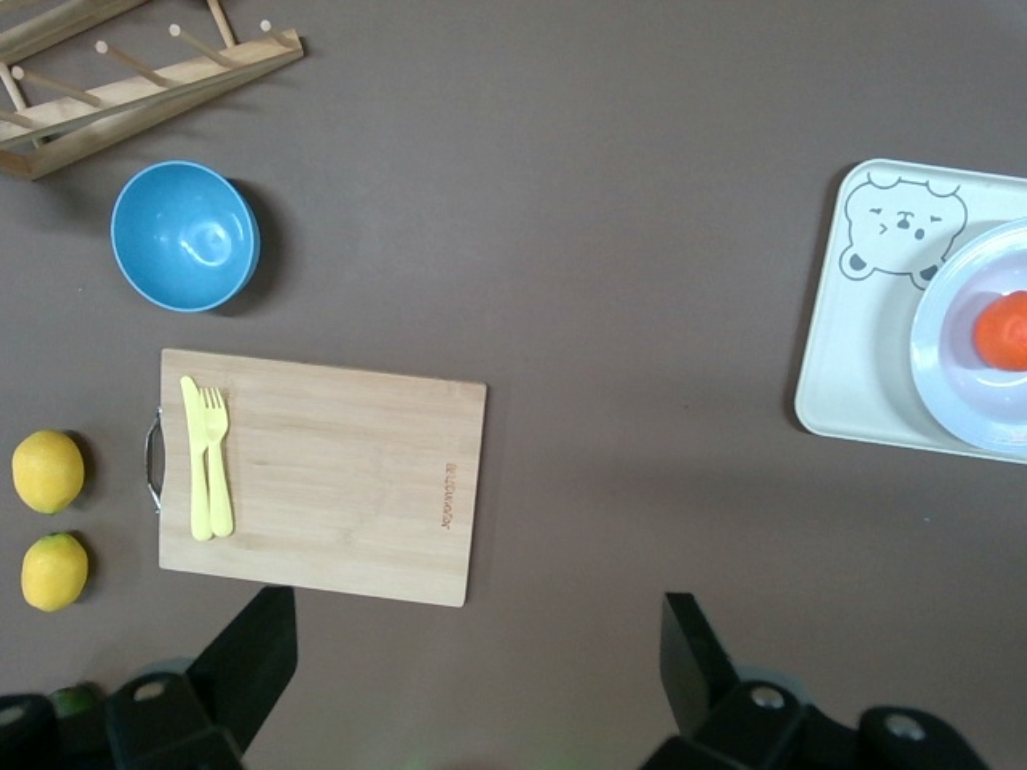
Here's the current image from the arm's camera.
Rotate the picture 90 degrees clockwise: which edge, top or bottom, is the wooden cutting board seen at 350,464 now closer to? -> Top
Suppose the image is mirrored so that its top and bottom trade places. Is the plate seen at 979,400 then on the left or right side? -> Right
